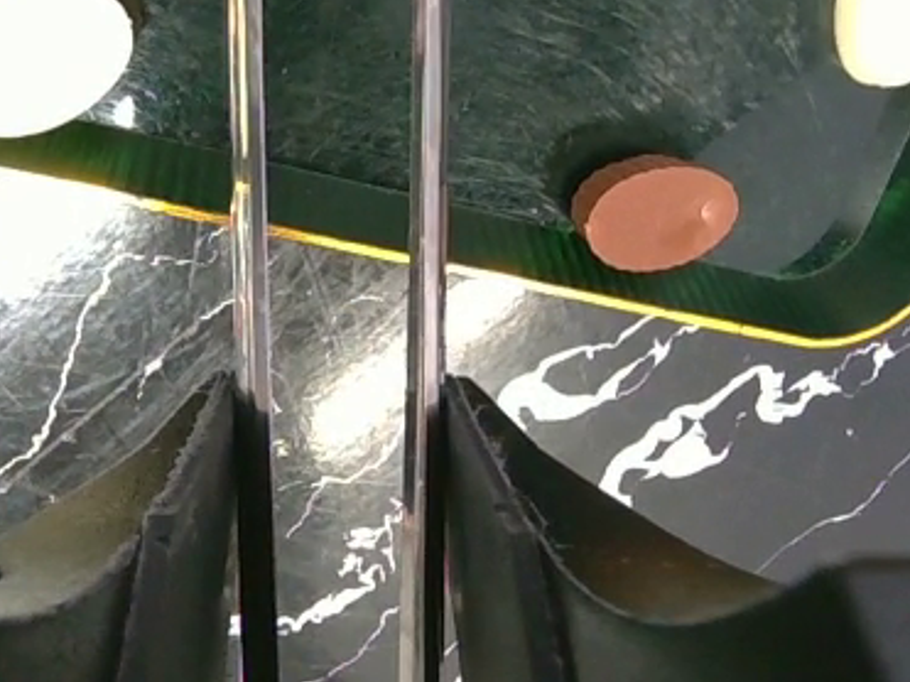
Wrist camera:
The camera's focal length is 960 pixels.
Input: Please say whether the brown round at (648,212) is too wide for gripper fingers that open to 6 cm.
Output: Nope
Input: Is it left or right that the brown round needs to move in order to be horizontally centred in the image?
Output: Left
